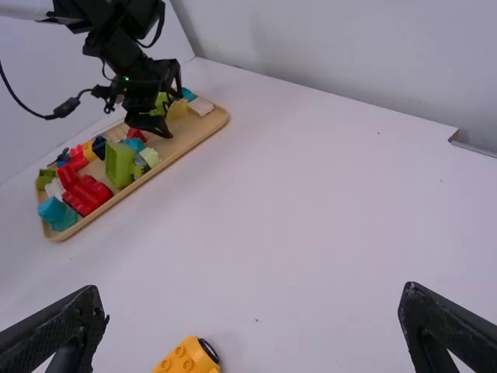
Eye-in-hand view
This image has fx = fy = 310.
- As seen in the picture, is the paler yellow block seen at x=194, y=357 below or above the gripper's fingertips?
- below
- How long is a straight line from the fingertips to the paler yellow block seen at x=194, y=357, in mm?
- 207 mm
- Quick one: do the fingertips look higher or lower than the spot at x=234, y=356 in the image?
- higher
